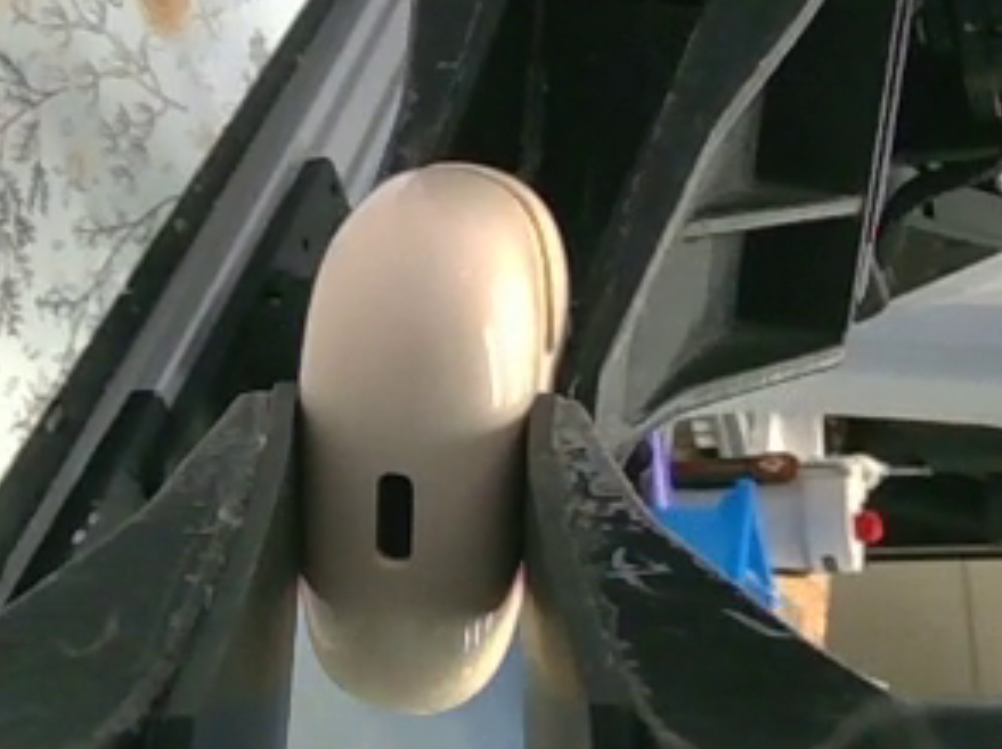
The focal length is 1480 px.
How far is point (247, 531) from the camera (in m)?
0.104
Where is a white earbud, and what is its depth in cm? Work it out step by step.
Location: (442, 278)
Edges: (371, 703), (462, 167)
Span in the image = √((462 − 371)² + (703 − 167)²) = 544 px
Actual span ≈ 5.3 cm
Depth = focal length × actual span / span in the image = 1480 × 5.3 / 544 = 14.4 cm
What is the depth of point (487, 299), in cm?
13.6
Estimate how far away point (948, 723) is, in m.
0.037
